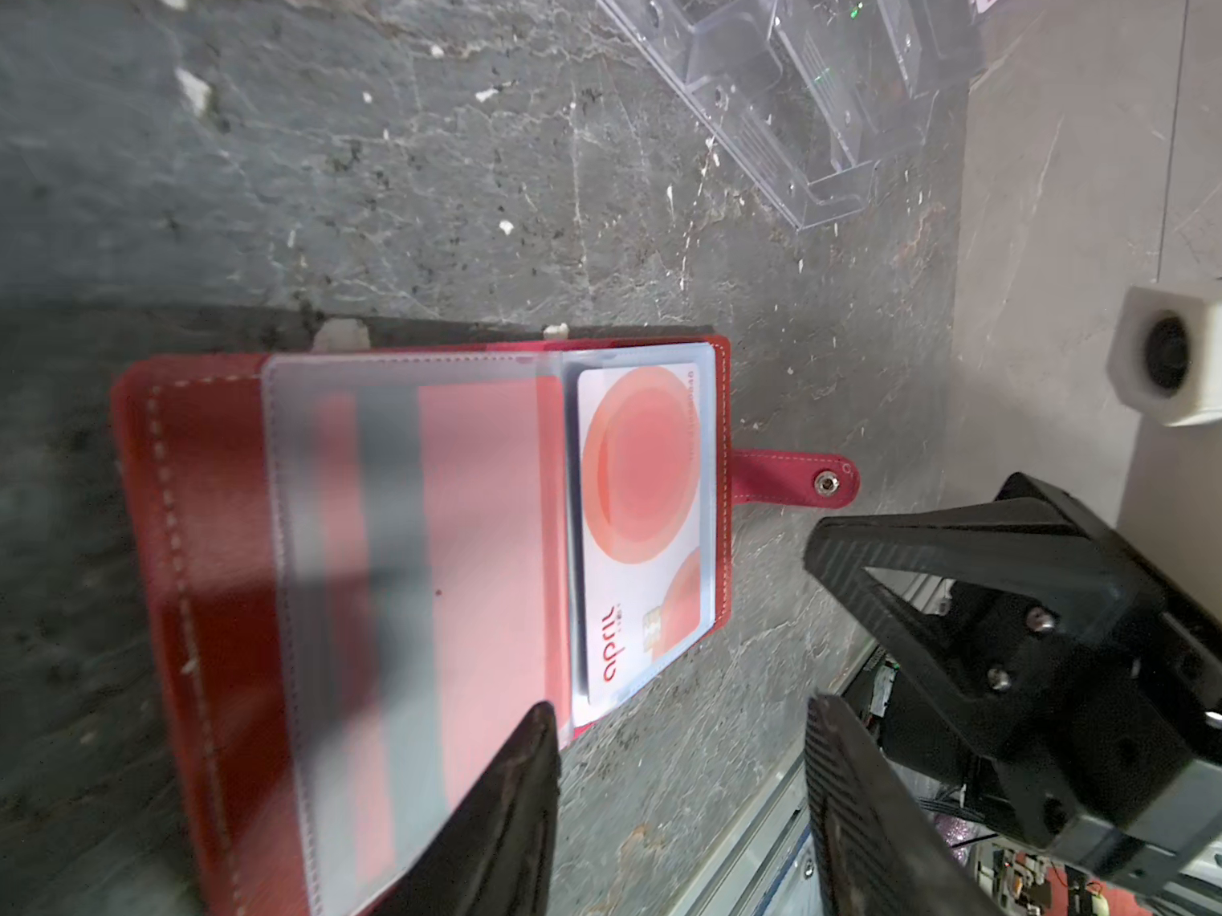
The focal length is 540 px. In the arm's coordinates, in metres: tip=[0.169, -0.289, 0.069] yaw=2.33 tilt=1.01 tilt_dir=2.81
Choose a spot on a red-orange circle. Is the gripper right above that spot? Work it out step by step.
Red-orange circle: pixel (643, 431)
Where the gripper would land: (501, 663)
Error right in the image ≈ 0.046 m
Error up in the image ≈ 0.047 m
Image right, in the arm's axes = (cos(yaw), sin(yaw)) = (cos(2.33), sin(2.33)) = (-0.688, 0.725)
Image up, in the arm's axes = (-sin(yaw), cos(yaw)) = (-0.725, -0.688)
Move = error right * image right + error up * image up = 0.046 * (-0.688, 0.725) + 0.047 * (-0.725, -0.688) = (-0.066, 0.001) m
New position = tip + move = (0.169, -0.289) + (-0.066, 0.001) = (0.103, -0.288) m
Distance to move = sqrt((-0.066)^2 + 0.001^2) = 0.066 m
Lined up (within 0.02 m)? 0.066 >= 0.02, so no
